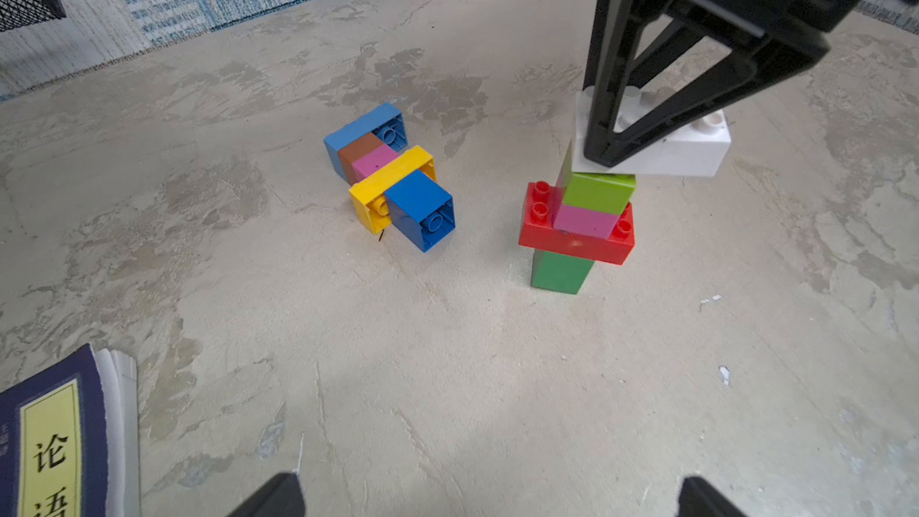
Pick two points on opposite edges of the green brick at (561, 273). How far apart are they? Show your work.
Real size: about 3.3 cm
Opposite edges: (532, 267), (585, 278)
Size in pixels = sqrt((585 - 532)^2 + (278 - 267)^2) = 54 px
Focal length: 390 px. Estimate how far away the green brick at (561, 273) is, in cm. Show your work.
Depth = focal length * real size / size in pixels = 390 * 3.3 / 54 = 23.8 cm
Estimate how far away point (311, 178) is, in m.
0.316
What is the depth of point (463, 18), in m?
0.447
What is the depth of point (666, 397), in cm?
22.2
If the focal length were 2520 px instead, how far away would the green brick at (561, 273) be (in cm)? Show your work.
Depth = focal length * real size / size in pixels = 2520 * 3.3 / 54 = 154.0 cm
